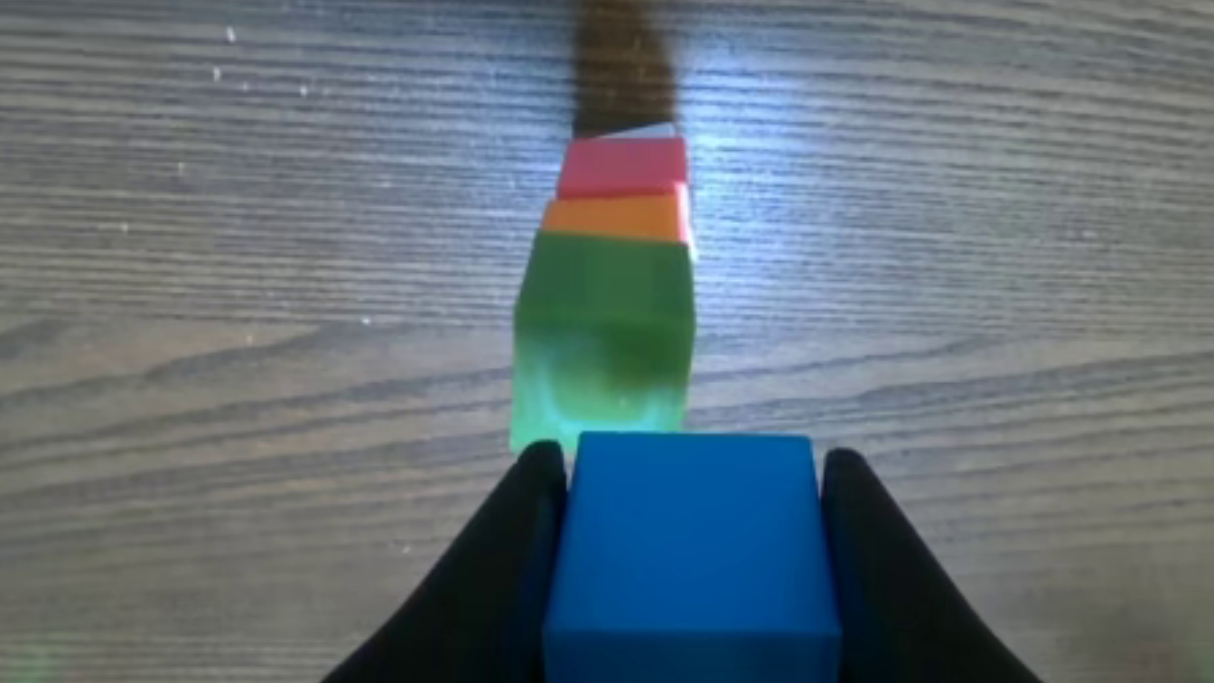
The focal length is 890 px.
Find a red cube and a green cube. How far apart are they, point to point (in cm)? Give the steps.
Red cube: at (624, 163), depth ≈ 18.9 cm
Green cube: at (605, 337), depth ≈ 12.8 cm
Gap in the image plane ≈ 2.9 cm
Depth gap = 18.9 - 12.8 = 6.1 cm
Straight-line distance = √(gap in the image plane² + depth gap²) = √(2.9² + 6.1²) = 6.8 cm
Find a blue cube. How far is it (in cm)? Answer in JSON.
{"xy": [692, 573], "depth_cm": 8.2}
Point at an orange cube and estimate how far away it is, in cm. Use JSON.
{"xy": [616, 220], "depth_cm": 15.7}
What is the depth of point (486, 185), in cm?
22.6
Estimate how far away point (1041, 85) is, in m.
0.221
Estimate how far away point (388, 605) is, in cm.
6.4
